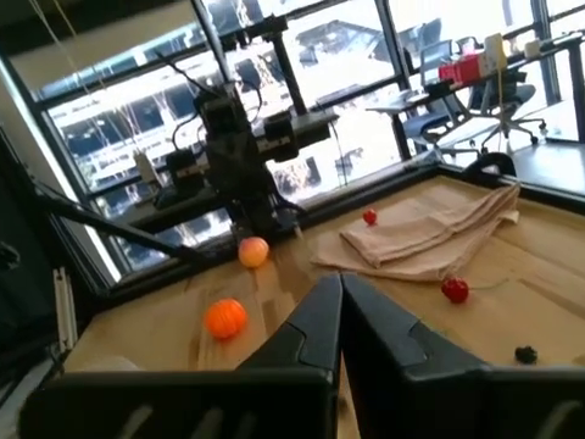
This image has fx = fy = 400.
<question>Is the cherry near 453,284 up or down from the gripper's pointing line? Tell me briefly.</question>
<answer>You'd move down.</answer>
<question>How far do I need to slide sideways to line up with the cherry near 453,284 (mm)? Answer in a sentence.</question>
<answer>The lateral shift required before the jaws line up with the cherry near 453,284 is 138mm to the right.</answer>
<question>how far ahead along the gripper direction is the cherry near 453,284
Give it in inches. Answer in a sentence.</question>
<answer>The forward distance from the fingertips along the tool axis to the cherry near 453,284 is 10.2in.</answer>
